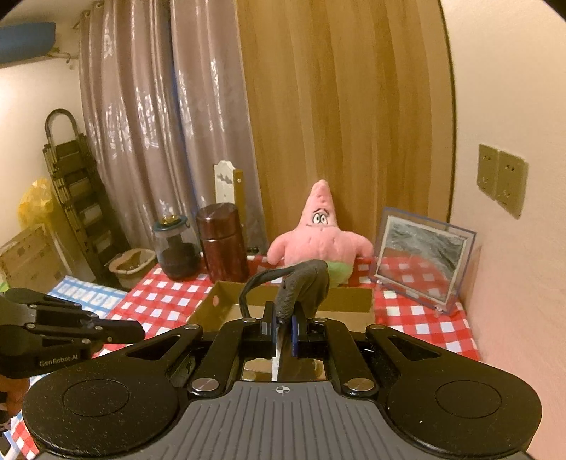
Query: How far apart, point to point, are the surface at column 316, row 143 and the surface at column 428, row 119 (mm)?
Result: 281 millimetres.
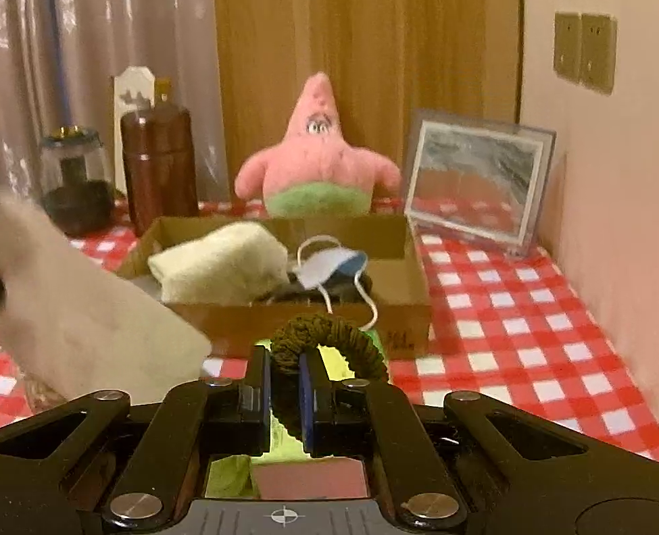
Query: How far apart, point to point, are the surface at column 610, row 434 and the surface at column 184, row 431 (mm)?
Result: 423 millimetres.
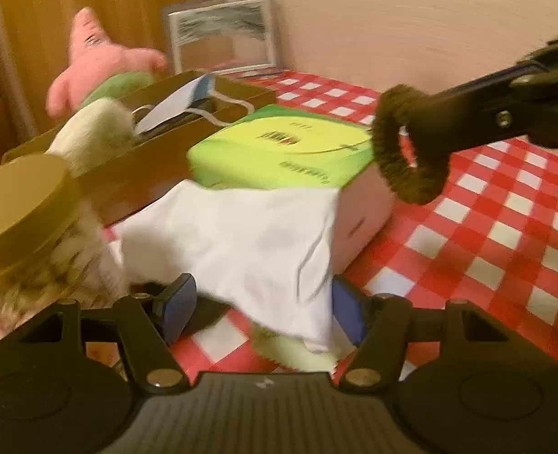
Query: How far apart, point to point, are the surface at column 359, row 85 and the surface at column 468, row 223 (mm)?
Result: 368 millimetres.
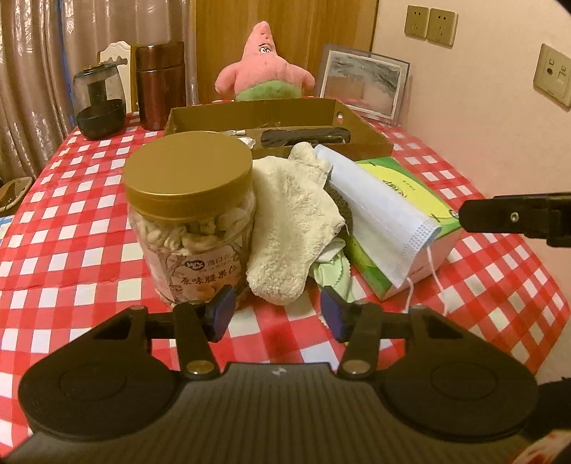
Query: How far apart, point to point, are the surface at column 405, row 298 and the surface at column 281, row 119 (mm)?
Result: 415 millimetres.
